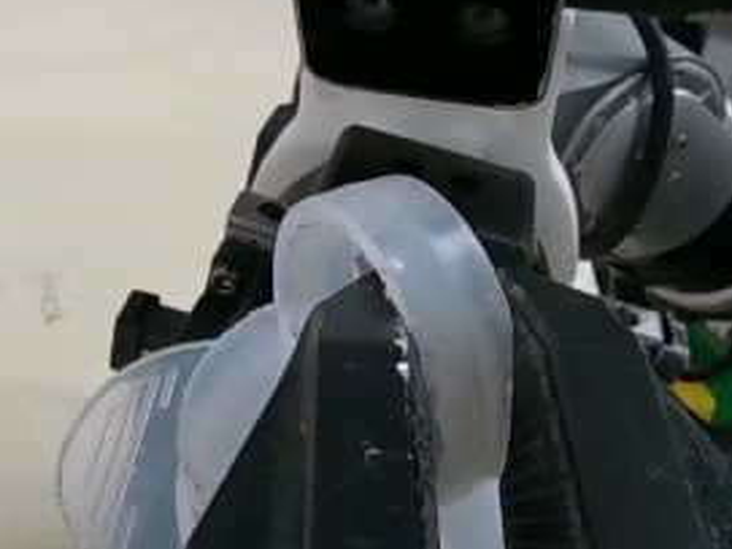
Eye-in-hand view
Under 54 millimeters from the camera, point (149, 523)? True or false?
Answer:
false
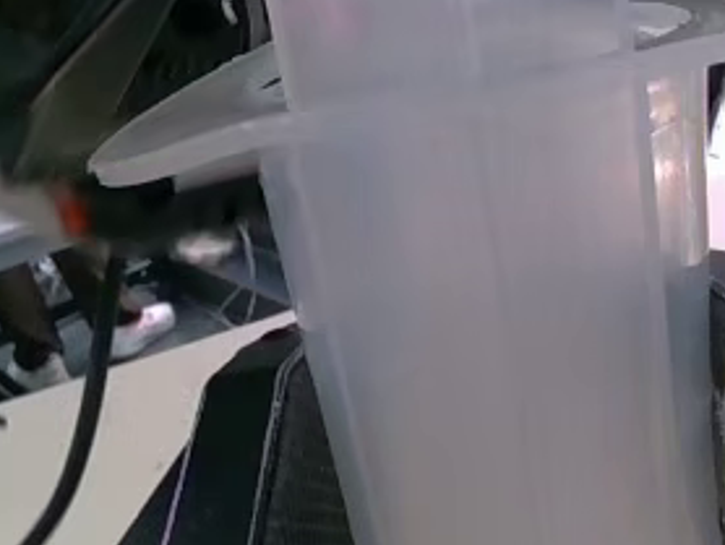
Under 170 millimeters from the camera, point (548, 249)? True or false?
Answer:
true
